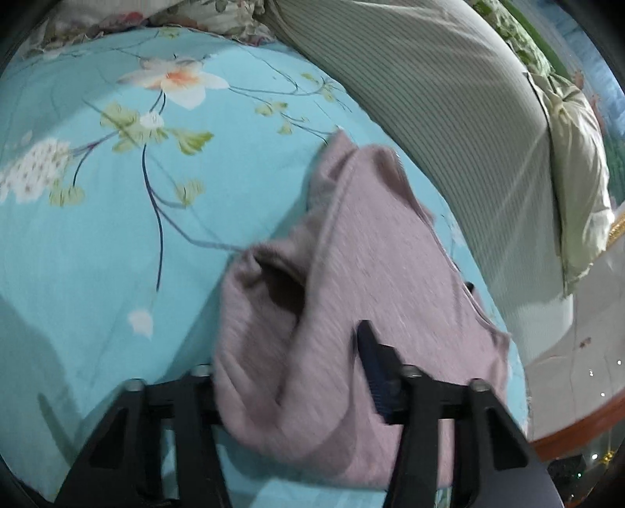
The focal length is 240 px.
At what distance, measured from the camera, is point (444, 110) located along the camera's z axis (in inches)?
12.75

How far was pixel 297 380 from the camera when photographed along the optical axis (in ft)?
0.269

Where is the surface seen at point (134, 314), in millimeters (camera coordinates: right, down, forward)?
(-60, 18, 68)

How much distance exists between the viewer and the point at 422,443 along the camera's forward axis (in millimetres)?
44

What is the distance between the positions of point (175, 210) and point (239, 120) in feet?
0.317

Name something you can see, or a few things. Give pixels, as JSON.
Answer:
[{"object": "folded mauve sweater", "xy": [375, 250]}]

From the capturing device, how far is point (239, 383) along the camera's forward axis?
0.077 meters

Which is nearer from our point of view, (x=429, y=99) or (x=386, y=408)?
(x=386, y=408)

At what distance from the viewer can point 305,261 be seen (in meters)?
0.112

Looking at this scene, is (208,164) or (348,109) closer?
(208,164)

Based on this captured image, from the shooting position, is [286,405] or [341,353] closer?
[286,405]

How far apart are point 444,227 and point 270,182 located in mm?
303

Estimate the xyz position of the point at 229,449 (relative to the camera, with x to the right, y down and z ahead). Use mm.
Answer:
(-31, 73, 71)

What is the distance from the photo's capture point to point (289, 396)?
0.257 feet

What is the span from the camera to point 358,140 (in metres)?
0.257

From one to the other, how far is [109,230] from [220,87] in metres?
0.156

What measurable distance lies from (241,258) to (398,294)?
0.113m

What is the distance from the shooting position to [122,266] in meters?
0.070
